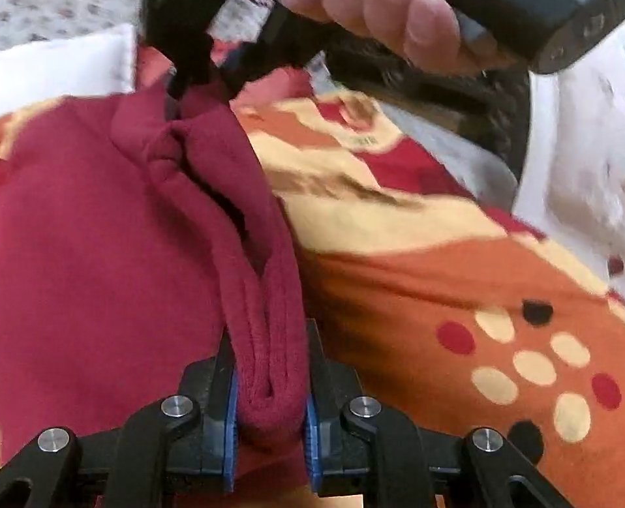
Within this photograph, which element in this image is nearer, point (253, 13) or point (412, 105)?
point (253, 13)

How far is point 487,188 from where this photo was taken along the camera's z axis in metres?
0.688

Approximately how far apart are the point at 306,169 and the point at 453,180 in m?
0.234

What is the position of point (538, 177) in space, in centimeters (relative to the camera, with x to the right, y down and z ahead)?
(33.2, -10.6, 51.0)

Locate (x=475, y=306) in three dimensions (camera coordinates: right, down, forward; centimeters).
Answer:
(13.2, 4.3, 30.3)

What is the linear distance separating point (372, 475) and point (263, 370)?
40 millimetres

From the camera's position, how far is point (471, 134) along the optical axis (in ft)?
3.143

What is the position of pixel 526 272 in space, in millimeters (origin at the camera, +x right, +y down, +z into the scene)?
(198, 19, 332)

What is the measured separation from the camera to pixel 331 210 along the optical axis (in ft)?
1.181

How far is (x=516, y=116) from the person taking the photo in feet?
2.718

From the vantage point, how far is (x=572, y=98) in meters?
0.430

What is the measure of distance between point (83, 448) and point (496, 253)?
1.204 ft

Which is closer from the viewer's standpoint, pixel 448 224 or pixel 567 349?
pixel 567 349

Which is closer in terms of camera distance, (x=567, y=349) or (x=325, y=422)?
(x=325, y=422)

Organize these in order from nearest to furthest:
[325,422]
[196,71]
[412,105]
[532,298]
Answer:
1. [325,422]
2. [196,71]
3. [532,298]
4. [412,105]

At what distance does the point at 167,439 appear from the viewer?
0.068 m

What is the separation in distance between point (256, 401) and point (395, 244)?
277 millimetres

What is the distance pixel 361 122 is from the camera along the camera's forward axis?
70.3 centimetres

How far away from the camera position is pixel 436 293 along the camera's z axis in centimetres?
30.8

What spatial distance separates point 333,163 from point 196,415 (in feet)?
1.544

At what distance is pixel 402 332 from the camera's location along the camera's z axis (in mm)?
278

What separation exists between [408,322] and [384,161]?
33.0cm

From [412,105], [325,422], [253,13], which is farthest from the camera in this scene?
[412,105]
